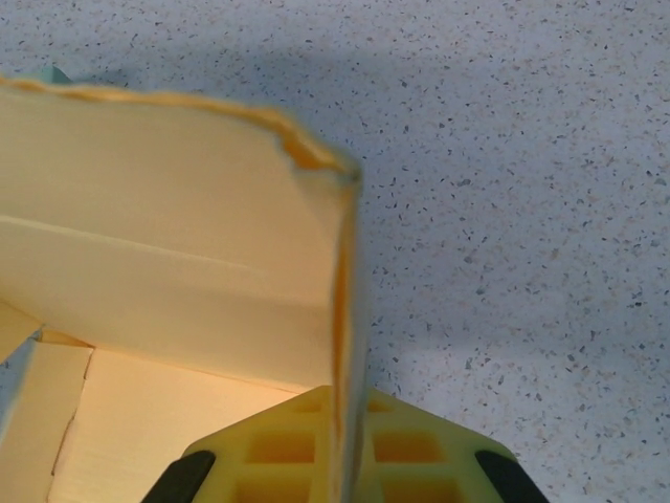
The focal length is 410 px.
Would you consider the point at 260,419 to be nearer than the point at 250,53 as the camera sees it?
Yes

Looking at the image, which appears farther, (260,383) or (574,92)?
(574,92)

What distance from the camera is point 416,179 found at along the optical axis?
229 millimetres

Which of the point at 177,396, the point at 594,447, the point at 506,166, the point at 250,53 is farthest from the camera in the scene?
the point at 250,53

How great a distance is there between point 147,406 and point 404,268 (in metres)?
0.15

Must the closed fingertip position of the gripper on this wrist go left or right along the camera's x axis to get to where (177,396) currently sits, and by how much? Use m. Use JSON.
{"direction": "left", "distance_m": 0.081}

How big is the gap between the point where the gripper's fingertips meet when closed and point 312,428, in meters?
0.02

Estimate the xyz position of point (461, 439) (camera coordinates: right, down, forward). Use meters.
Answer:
(0.020, 0.030, 0.066)

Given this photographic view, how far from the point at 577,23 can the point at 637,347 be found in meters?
0.20

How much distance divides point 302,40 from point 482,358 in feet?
0.73

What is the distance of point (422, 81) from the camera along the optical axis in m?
0.25

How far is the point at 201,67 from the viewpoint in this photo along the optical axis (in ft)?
0.88

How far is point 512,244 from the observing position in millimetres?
212

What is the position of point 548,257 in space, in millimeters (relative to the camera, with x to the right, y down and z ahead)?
(108, 1, 208)

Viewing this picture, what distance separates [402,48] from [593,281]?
17.6cm

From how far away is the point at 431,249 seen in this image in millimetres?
216

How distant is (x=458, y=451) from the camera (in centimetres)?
6.3

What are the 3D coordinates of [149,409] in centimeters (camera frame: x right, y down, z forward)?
(-9.4, 7.7, 20.4)

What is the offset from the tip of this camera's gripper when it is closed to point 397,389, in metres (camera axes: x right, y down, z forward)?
(0.028, 0.029, 0.103)

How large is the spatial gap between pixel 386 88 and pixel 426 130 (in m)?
0.04

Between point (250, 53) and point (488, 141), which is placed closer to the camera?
point (488, 141)

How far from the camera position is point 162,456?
197 mm

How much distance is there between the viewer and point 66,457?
20.1 centimetres

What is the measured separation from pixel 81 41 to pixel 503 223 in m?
0.31

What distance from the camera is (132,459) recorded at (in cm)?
19.8

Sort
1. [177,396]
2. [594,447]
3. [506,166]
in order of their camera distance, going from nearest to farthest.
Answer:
[594,447], [177,396], [506,166]

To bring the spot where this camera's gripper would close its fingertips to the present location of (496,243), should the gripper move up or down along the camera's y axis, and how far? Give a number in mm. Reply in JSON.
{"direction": "up", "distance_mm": 41}
